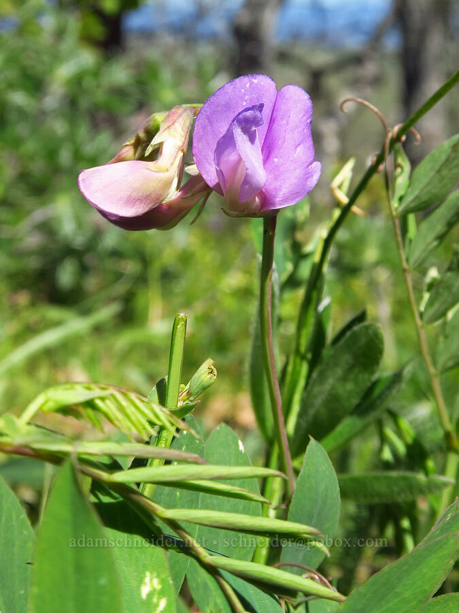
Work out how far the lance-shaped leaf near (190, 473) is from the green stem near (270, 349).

3.8 centimeters

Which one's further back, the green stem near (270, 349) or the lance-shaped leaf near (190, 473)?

The green stem

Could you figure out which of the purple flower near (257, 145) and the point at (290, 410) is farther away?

The point at (290, 410)

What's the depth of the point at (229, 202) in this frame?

13.9 centimeters

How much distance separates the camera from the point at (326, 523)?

14.2 centimeters

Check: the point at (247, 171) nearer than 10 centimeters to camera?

No

